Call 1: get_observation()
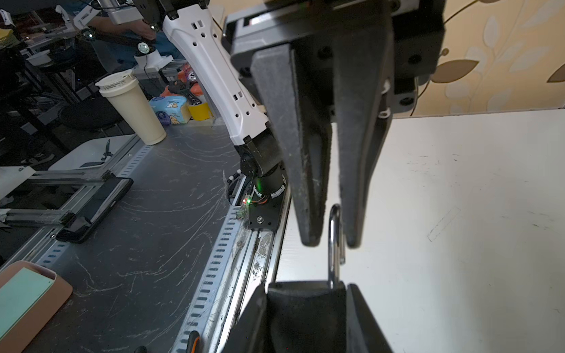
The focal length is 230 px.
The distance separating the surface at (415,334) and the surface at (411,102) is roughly 0.310 m.
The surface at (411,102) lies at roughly 0.121 m from the camera.
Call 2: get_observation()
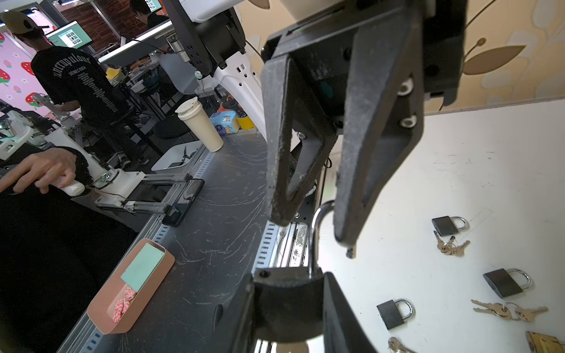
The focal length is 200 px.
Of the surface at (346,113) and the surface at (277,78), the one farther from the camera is the surface at (277,78).
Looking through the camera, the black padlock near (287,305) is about 0.072 m away.
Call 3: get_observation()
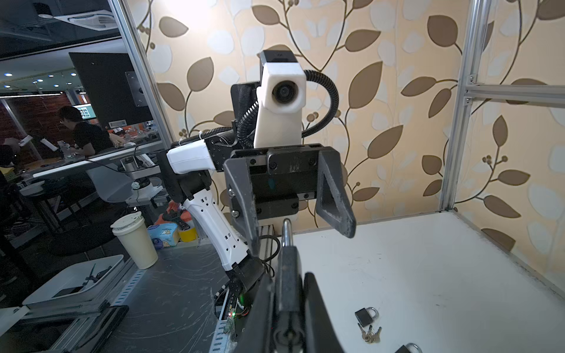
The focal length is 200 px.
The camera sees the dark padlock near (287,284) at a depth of 0.079 m.
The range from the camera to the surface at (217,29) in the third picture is 0.599 m.
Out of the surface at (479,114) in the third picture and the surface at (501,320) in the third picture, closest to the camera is the surface at (501,320) in the third picture.
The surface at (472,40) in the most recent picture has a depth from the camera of 0.610 m.
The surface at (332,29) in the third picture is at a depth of 0.607 m.
